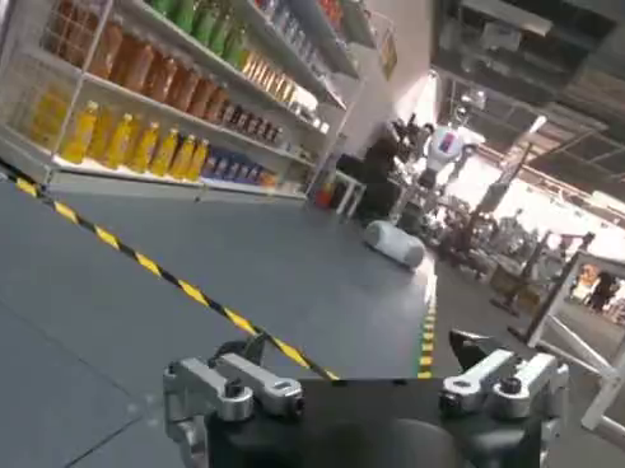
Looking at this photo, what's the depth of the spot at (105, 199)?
1888 millimeters.
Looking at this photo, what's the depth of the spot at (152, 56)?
1799 millimeters.
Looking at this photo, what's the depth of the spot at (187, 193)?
2527 millimeters.
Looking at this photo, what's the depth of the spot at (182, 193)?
2483 millimeters.
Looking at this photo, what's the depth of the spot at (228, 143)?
2911 millimeters.
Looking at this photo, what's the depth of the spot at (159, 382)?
894 millimeters.
